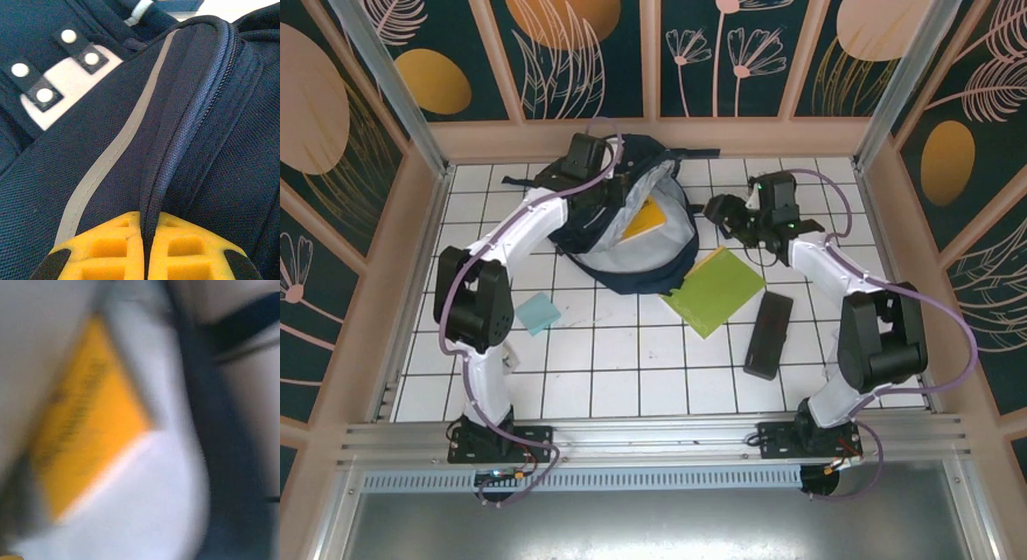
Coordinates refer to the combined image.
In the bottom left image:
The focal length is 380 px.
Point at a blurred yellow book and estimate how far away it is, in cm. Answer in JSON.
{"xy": [86, 426], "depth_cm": 28.2}
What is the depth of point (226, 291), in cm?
27.9
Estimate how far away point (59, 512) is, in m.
0.30
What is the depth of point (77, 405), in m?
0.29
